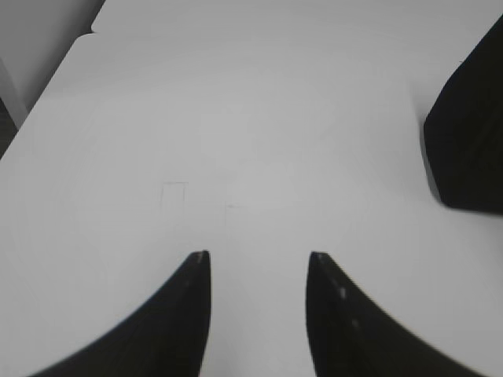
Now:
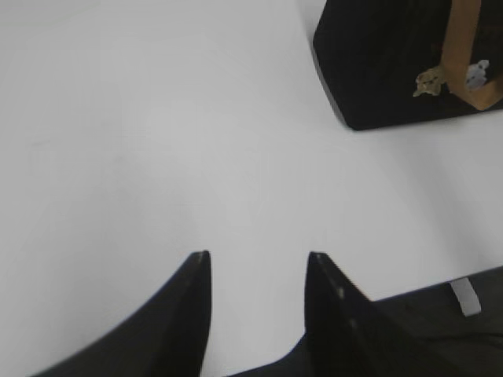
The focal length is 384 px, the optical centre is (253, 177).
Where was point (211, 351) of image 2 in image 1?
[289, 368]
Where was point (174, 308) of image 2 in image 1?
on the gripper
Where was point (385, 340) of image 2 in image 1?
on the gripper
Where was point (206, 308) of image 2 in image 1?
on the gripper
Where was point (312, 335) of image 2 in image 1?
on the gripper
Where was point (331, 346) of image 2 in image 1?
on the gripper
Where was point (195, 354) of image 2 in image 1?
on the gripper
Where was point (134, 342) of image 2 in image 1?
on the gripper
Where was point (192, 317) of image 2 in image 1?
on the gripper
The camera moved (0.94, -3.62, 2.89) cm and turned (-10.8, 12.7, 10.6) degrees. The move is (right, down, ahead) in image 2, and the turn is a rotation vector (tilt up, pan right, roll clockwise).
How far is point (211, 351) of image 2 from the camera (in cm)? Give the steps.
Same point in image 1: (289, 368)
Lens distortion: small
Corrected for the turn = (289, 368) rotated by (10.8, -12.7, -10.6) degrees = (230, 283)
Disparity in y = 283 − 351 = -68 px
Pixels from centre = 283 − 177 = 106 px
Depth = (focal length × move down − pixels from centre × move ahead) ÷ disparity = (384 × (-3.62) − 106 × 2.89) ÷ (-68) = (-1390.08 − 306.34) ÷ (-68) = -1696.42 ÷ (-68) = 24.9 cm
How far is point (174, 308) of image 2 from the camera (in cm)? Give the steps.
Same point in image 1: it moves with the camera, so can't triangulate
Depth ≈ 8.3 cm
